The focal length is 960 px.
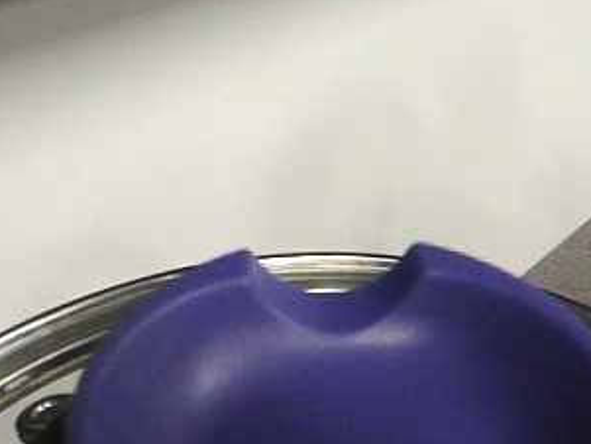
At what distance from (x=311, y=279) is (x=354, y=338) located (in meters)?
0.07

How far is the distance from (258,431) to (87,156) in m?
0.27

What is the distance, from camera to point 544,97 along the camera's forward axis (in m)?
0.62

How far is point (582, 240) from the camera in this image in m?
0.69

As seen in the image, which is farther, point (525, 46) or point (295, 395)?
point (525, 46)

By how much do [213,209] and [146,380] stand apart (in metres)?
0.31

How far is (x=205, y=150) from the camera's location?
40.4cm

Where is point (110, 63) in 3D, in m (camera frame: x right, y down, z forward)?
(-0.067, -0.058, 0.357)

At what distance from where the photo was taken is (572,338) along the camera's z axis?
110 millimetres

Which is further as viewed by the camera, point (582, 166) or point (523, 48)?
point (582, 166)

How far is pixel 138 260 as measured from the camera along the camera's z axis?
0.39 metres

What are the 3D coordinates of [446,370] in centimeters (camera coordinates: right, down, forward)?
(1.8, 1.7, 11.3)

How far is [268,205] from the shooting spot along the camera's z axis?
445 mm

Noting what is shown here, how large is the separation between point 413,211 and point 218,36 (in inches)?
7.36

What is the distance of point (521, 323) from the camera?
0.373 ft

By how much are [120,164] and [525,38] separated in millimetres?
302

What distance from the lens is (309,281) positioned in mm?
187

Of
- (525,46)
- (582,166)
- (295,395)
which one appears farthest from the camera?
(582,166)

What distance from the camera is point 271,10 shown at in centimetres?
41.1

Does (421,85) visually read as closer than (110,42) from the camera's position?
No

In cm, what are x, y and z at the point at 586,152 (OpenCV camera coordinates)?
(21.0, -5.0, 68.7)

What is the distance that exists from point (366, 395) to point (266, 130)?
0.32 metres

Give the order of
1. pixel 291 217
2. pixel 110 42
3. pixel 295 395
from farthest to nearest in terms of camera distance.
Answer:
pixel 291 217, pixel 110 42, pixel 295 395
